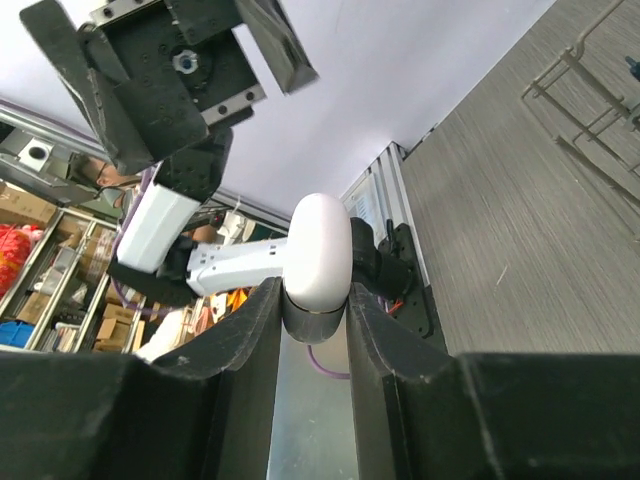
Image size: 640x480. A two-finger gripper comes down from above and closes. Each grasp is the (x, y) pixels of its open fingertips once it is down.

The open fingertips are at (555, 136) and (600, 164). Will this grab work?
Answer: No

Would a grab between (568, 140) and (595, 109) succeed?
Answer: Yes

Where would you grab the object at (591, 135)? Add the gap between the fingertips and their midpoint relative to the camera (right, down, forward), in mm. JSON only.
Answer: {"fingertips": [[568, 137], [594, 114]], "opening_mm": 26, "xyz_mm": [233, -102, 348]}

